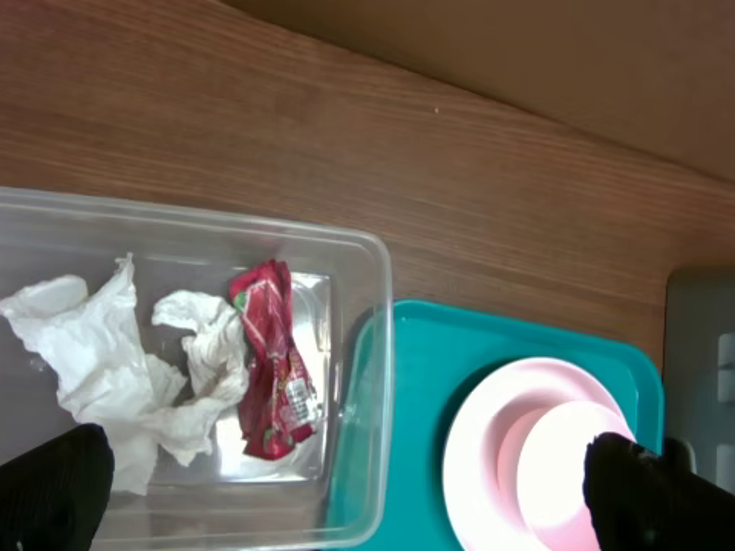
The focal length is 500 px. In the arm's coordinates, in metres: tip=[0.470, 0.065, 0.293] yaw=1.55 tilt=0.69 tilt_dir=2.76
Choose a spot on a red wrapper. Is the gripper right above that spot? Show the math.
Red wrapper: pixel (276, 410)
Spot straight below the gripper: (243, 389)
Offset right in the picture ≈ 0.023 m
Offset up in the picture ≈ -0.015 m
Picture right, in the arm's axes = (cos(yaw), sin(yaw)) = (cos(1.55), sin(1.55)) = (0.021, 1.000)
Picture up, in the arm's axes = (-sin(yaw), cos(yaw)) = (-1.000, 0.021)
Move = offset right · picture right + offset up · picture up = 0.023 · (0.021, 1.000) + (-0.015) · (-1.000, 0.021) = (0.015, 0.023) m
Target = tip + move = (0.470, 0.065) + (0.015, 0.023) = (0.485, 0.088) m
Length of the move = √(0.015² + 0.023²) = 0.027 m
Lined up (within 0.02 m)? 0.027 ≥ 0.02, so no
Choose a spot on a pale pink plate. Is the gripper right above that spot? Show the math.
Pale pink plate: pixel (535, 383)
Spot straight below the gripper: (243, 389)
Offset right in the picture ≈ 0.249 m
Offset up in the picture ≈ 0.004 m
Picture right, in the arm's axes = (cos(yaw), sin(yaw)) = (cos(1.55), sin(1.55)) = (0.021, 1.000)
Picture up, in the arm's axes = (-sin(yaw), cos(yaw)) = (-1.000, 0.021)
Move = offset right · picture right + offset up · picture up = 0.249 · (0.021, 1.000) + 0.004 · (-1.000, 0.021) = (0.001, 0.249) m
Target = tip + move = (0.470, 0.065) + (0.001, 0.249) = (0.471, 0.314) m
Length of the move = √(0.001² + 0.249²) = 0.249 m
Lined up (within 0.02 m)? 0.249 ≥ 0.02, so no
